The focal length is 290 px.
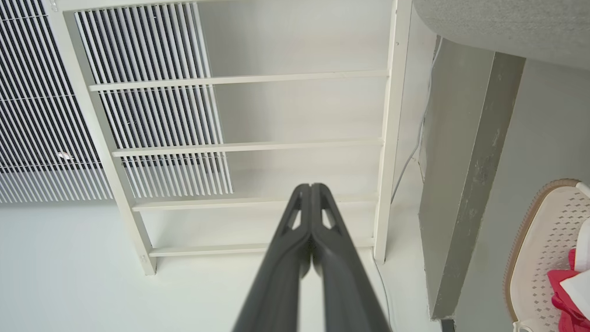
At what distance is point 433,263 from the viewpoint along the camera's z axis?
2.918 ft

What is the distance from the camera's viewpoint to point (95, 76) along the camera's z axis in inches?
31.27

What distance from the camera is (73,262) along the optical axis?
1.055 m

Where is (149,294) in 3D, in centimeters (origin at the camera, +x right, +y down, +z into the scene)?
(-51.5, 45.5, 101.4)

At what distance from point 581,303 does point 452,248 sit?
1.497 ft

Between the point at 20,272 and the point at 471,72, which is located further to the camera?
the point at 20,272

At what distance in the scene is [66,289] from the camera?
1022 millimetres

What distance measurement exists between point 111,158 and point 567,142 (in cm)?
108.2

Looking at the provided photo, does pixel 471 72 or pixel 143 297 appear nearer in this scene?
pixel 471 72

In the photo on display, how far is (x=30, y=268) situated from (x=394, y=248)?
4.446ft

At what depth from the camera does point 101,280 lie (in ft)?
3.385

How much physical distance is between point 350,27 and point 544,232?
686 millimetres

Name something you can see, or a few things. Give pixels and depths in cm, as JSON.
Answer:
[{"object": "basket", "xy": [541, 234], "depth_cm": 45.0}]

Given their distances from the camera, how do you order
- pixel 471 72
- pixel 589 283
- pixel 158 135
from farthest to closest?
1. pixel 158 135
2. pixel 471 72
3. pixel 589 283

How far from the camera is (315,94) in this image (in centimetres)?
93.0

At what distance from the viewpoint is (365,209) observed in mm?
1057

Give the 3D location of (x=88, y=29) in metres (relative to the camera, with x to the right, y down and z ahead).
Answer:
(-0.529, -0.351, 0.733)

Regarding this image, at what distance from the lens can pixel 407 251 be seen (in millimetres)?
1037
